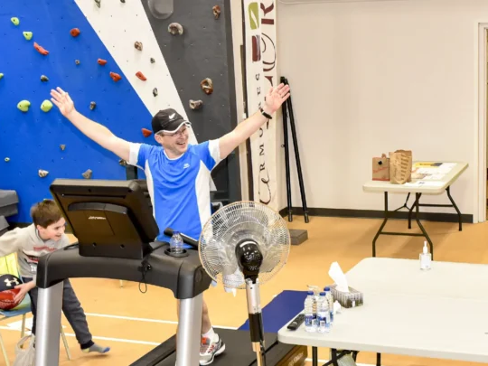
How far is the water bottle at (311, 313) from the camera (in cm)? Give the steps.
Opposite edges: (310, 290), (310, 331)
Real span ~ 18.2 cm
Apparent span = 331 - 290 = 41 px
Focal length ~ 850 px
Distance = focal length * real span / apparent span = 850 * 18.2 / 41 = 377.3 cm
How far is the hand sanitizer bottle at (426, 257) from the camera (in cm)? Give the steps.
Opposite edges: (424, 241), (426, 270)
Real span ~ 15.7 cm
Apparent span = sqrt((426 - 424)**2 + (270 - 241)**2) = 29 px
Distance = focal length * real span / apparent span = 850 * 15.7 / 29 = 460.2 cm
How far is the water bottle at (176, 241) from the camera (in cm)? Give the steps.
Opposite edges: (176, 231), (176, 254)
Real span ~ 10.2 cm
Apparent span = 254 - 231 = 23 px
Distance = focal length * real span / apparent span = 850 * 10.2 / 23 = 377.0 cm
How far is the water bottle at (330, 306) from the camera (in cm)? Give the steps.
Opposite edges: (326, 286), (331, 324)
Real span ~ 17.5 cm
Apparent span = sqrt((331 - 326)**2 + (324 - 286)**2) = 38 px
Distance = focal length * real span / apparent span = 850 * 17.5 / 38 = 391.4 cm
